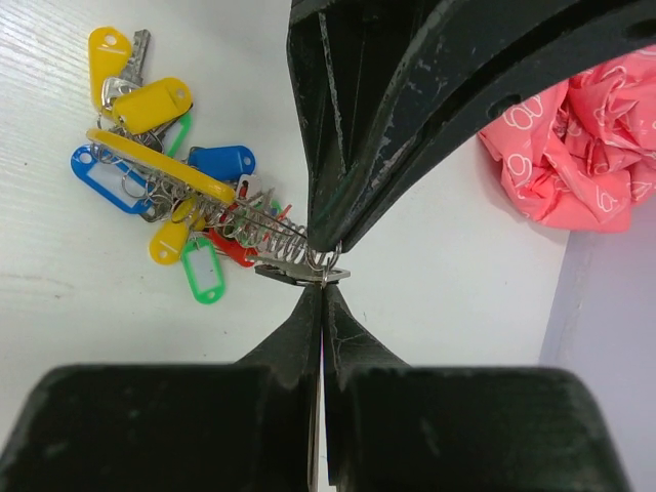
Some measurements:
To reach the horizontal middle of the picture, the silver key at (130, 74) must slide right.
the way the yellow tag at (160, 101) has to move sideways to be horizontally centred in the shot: right.
